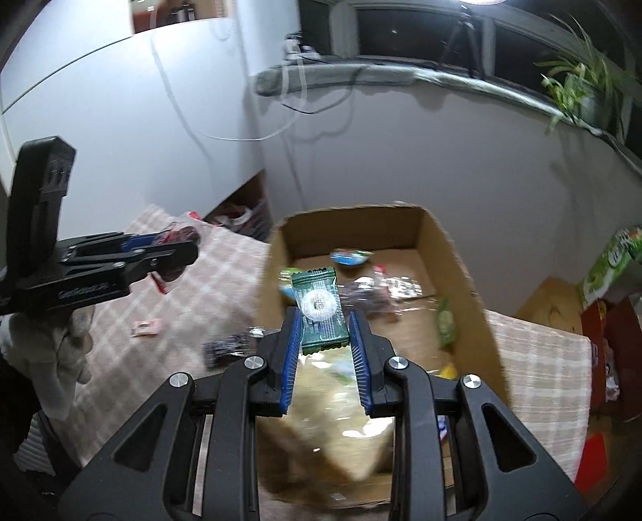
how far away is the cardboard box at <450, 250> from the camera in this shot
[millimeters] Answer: About 208 mm.
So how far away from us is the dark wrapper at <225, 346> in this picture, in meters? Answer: About 0.214 m.
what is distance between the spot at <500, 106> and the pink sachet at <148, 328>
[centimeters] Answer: About 69.3 cm.
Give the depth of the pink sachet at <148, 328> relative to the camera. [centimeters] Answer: About 23.4 cm.
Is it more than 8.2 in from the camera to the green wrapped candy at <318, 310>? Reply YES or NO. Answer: NO.
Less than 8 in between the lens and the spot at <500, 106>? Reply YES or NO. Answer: NO.
